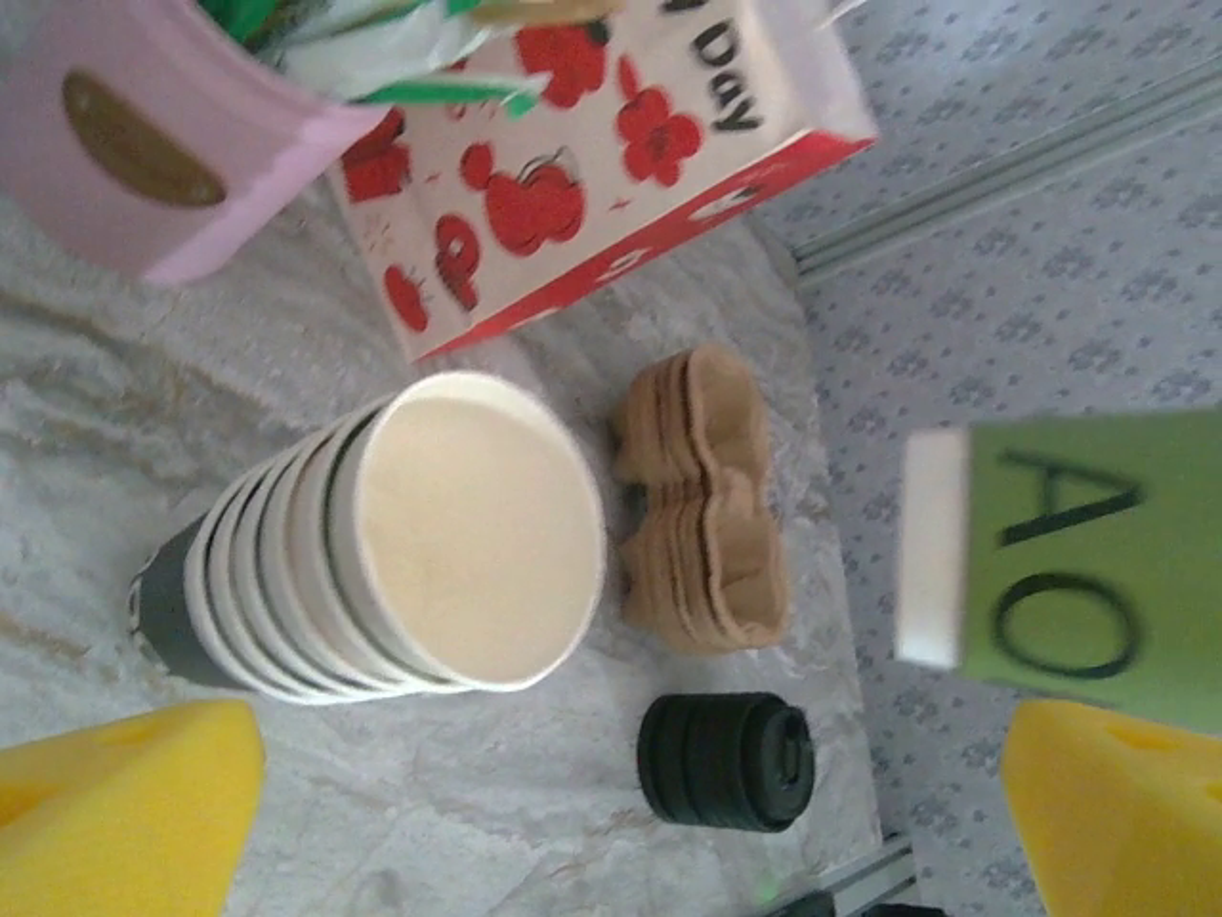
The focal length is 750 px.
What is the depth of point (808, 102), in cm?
30.1
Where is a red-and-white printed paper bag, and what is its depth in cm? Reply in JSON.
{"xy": [684, 109], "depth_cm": 30.9}
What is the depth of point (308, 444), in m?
0.208
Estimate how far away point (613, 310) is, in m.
0.634
